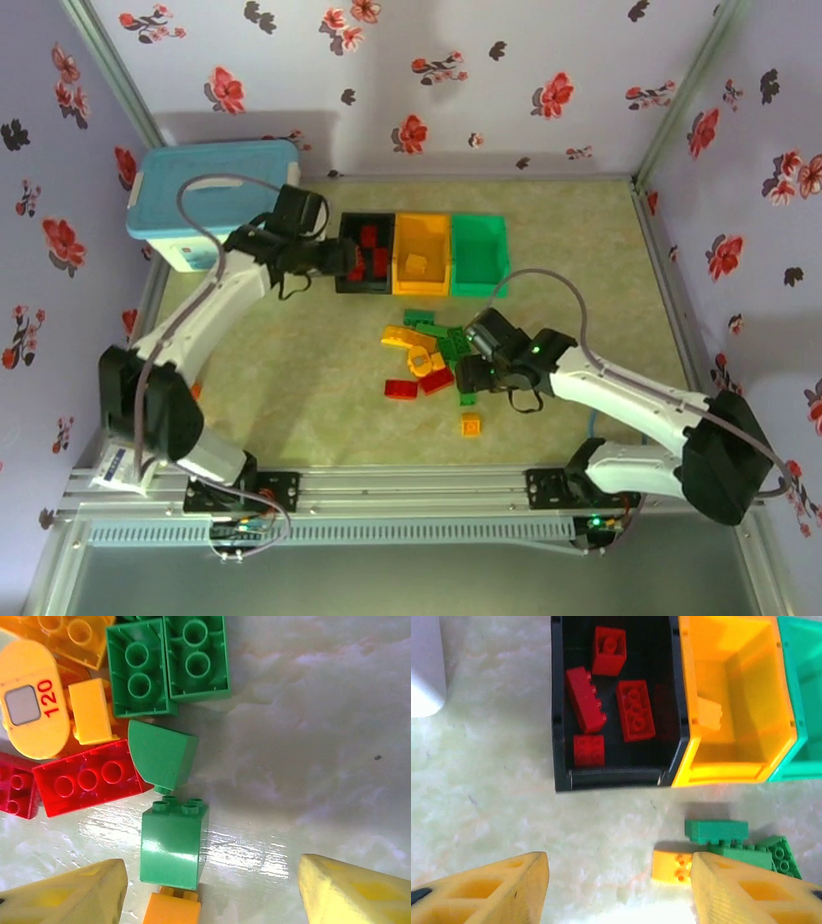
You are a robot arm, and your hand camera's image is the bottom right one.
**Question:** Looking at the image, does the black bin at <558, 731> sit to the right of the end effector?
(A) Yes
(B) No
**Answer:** (B)

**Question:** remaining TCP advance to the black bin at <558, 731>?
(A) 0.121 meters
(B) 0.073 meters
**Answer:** (A)

